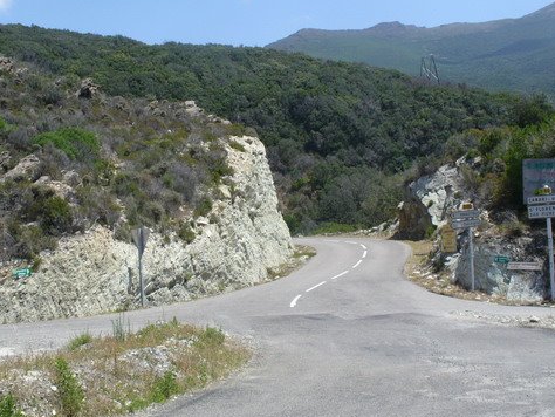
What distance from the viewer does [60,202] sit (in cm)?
2155

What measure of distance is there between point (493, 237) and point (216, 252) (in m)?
9.07

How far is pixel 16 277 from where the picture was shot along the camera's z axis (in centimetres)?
1920

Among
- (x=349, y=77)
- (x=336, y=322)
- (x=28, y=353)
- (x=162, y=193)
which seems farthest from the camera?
(x=349, y=77)

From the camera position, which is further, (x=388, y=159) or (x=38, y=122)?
(x=388, y=159)

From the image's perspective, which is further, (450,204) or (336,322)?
(450,204)

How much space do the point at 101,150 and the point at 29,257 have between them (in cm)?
859

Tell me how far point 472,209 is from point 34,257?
1314 centimetres

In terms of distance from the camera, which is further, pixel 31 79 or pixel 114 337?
pixel 31 79

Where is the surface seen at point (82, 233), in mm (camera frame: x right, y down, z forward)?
(-5764, 748, 21463)

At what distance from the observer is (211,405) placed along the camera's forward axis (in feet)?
30.2

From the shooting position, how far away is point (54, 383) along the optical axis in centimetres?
893

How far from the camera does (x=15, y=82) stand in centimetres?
3534

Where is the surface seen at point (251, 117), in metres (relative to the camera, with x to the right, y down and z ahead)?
(-2.27, -7.82, 62.94)

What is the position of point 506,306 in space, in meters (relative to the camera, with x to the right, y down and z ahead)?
(5.60, 2.38, 18.51)

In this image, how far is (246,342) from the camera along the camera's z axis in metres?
14.3

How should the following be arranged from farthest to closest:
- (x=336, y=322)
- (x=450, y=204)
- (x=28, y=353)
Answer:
1. (x=450, y=204)
2. (x=336, y=322)
3. (x=28, y=353)

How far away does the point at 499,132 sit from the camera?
3060cm

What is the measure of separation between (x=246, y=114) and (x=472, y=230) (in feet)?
141

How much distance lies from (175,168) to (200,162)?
103 inches

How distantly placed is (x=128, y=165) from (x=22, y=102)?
29.2ft

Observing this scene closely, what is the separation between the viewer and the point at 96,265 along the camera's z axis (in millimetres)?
21005

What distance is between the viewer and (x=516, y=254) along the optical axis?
2228cm
